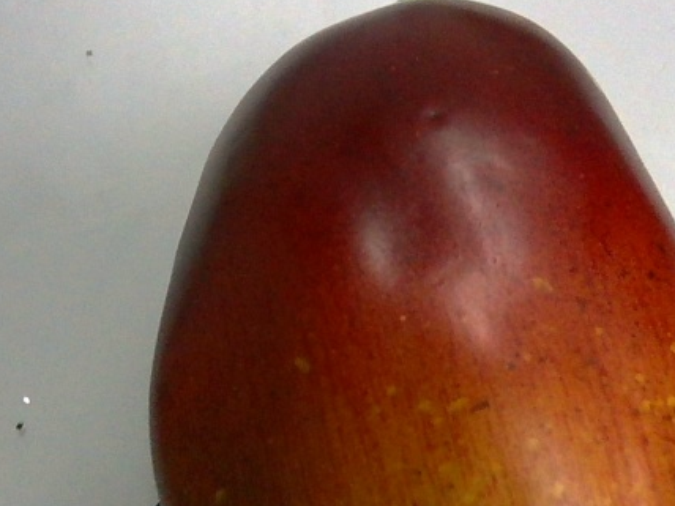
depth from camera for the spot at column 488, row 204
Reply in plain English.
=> Looking through the camera, the spot at column 488, row 204 is about 6.2 centimeters away.
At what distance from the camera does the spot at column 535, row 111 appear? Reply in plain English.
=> Measured from the camera, the spot at column 535, row 111 is 6.8 centimeters away.
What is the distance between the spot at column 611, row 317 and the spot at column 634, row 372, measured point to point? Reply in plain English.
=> The Euclidean distance from the spot at column 611, row 317 to the spot at column 634, row 372 measures 0.6 centimeters.
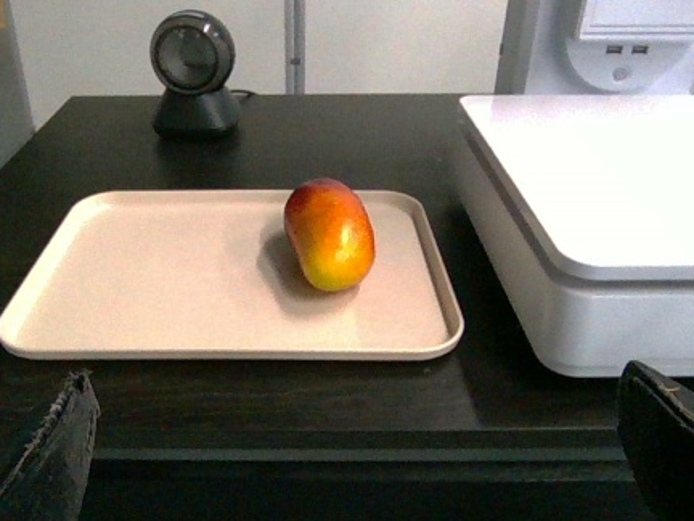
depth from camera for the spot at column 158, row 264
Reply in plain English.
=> Looking through the camera, the spot at column 158, row 264 is about 49.6 centimeters away.
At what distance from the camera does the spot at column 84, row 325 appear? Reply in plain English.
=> Measured from the camera, the spot at column 84, row 325 is 43.0 centimeters away.
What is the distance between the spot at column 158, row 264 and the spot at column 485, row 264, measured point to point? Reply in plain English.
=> The Euclidean distance from the spot at column 158, row 264 to the spot at column 485, row 264 measures 25.3 centimeters.
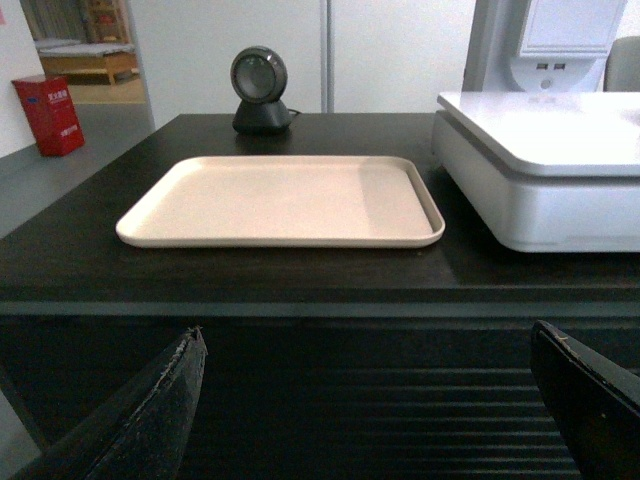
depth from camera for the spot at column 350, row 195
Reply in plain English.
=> Looking through the camera, the spot at column 350, row 195 is about 45.7 centimeters away.
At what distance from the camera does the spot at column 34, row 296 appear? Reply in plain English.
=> Measured from the camera, the spot at column 34, row 296 is 32.3 centimeters away.
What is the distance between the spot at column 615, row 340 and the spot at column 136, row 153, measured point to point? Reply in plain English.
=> The Euclidean distance from the spot at column 615, row 340 to the spot at column 136, row 153 measures 63.5 centimeters.
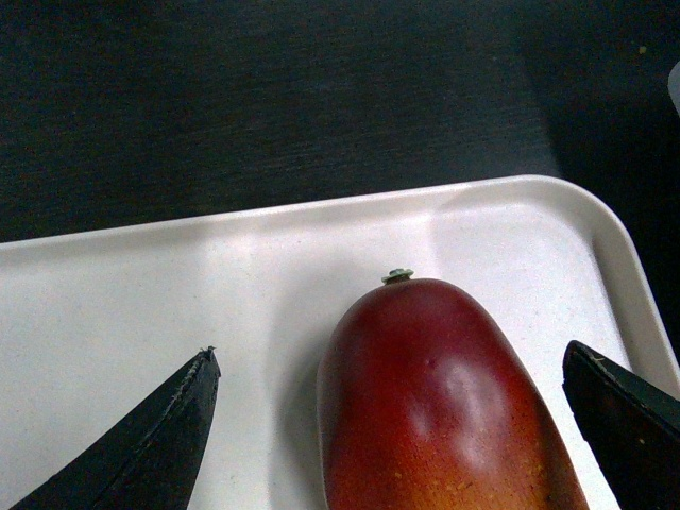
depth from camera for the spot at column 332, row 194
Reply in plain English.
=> Looking through the camera, the spot at column 332, row 194 is about 17.2 centimeters away.
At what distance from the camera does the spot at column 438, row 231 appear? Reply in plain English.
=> Measured from the camera, the spot at column 438, row 231 is 16.5 centimeters away.
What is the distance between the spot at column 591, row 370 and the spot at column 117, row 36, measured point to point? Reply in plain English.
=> The Euclidean distance from the spot at column 591, row 370 to the spot at column 117, row 36 measures 22.9 centimeters.
